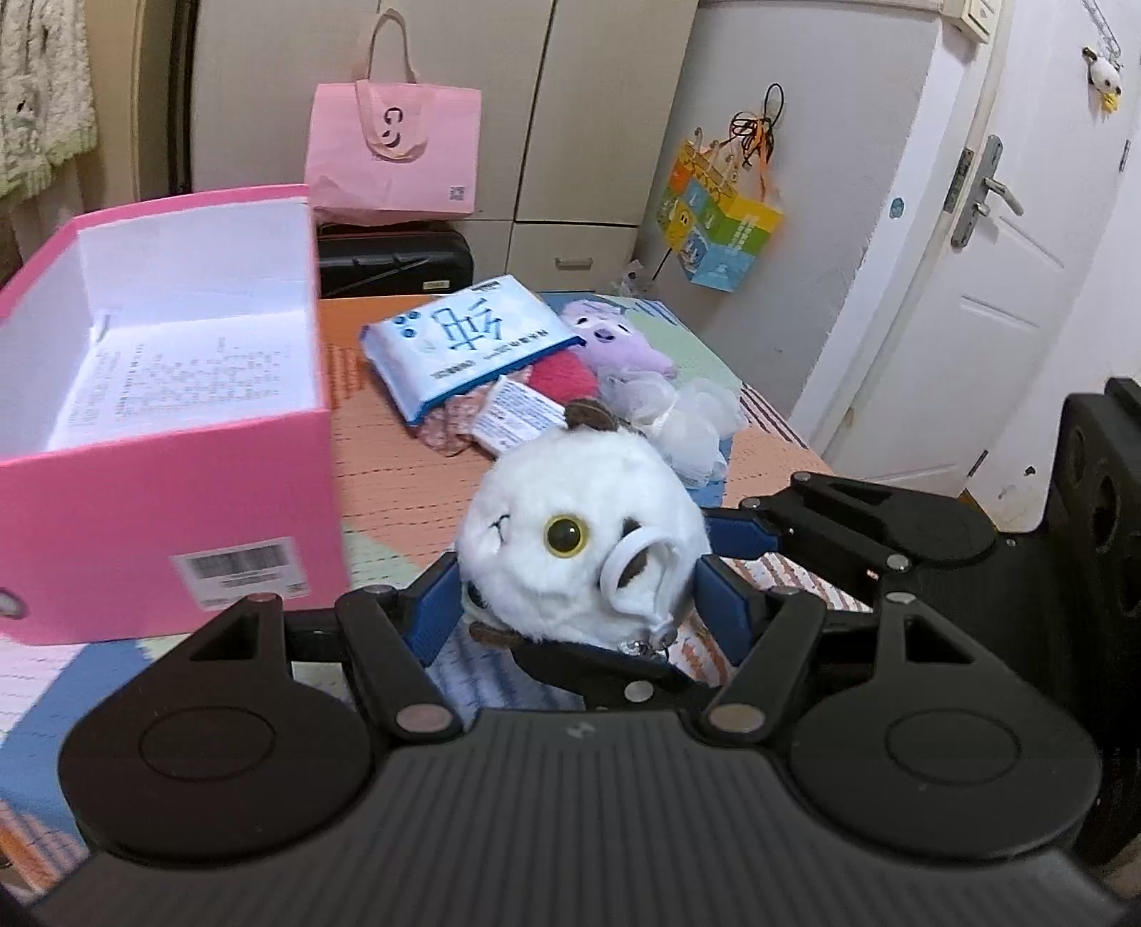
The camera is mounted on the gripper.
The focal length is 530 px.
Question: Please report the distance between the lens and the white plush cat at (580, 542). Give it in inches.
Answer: That's 5.2 in.

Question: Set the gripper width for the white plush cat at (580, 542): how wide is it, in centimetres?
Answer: 6.3 cm

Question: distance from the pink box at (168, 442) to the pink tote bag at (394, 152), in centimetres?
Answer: About 86.3 cm, straight-line.

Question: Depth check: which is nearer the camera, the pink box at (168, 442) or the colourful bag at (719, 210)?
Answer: The pink box is in front.

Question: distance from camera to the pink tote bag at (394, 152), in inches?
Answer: I'd estimate 31.5 in.

